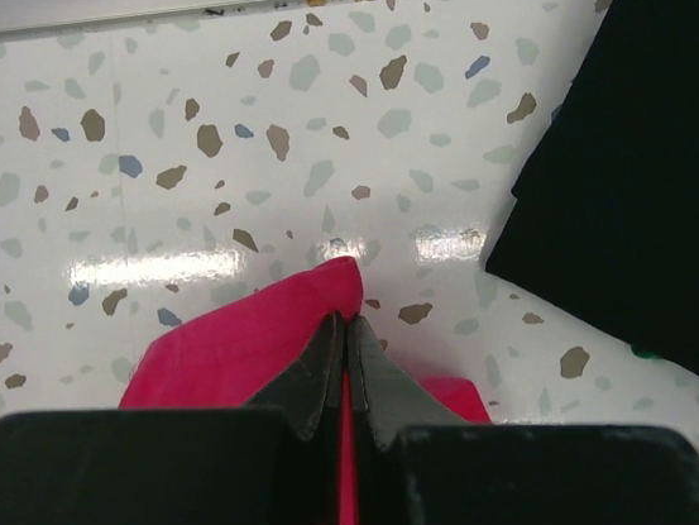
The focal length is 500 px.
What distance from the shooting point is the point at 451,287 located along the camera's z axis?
0.908 feet

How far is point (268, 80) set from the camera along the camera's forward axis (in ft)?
0.921

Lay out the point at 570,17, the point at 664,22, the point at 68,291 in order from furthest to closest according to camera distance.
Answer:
the point at 68,291 > the point at 570,17 > the point at 664,22

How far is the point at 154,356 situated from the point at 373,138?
17.3 centimetres

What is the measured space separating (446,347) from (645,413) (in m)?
0.115

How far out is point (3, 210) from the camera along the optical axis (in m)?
0.295

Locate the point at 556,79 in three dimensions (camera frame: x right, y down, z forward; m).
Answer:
(0.113, -0.100, 0.269)

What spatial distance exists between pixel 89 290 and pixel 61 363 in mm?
48

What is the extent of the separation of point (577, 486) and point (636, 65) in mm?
250

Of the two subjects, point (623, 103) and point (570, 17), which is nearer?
point (623, 103)

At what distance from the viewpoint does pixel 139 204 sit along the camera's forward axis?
28.8 cm

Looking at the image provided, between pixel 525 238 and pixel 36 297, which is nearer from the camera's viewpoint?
pixel 525 238

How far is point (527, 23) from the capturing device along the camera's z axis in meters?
0.269

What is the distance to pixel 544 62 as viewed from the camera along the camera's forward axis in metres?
0.270

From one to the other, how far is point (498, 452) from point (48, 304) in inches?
12.75

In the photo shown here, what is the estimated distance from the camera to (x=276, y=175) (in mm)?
282

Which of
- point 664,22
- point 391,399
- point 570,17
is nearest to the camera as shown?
point 391,399

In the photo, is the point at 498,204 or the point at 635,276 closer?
the point at 635,276

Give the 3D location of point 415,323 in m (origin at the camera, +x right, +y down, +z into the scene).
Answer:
(0.037, 0.034, 0.279)

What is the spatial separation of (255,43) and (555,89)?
168 millimetres

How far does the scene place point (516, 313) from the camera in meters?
0.274

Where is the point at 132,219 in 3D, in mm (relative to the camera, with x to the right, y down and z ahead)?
(-127, -25, 289)

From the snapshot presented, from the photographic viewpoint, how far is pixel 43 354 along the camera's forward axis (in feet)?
0.969
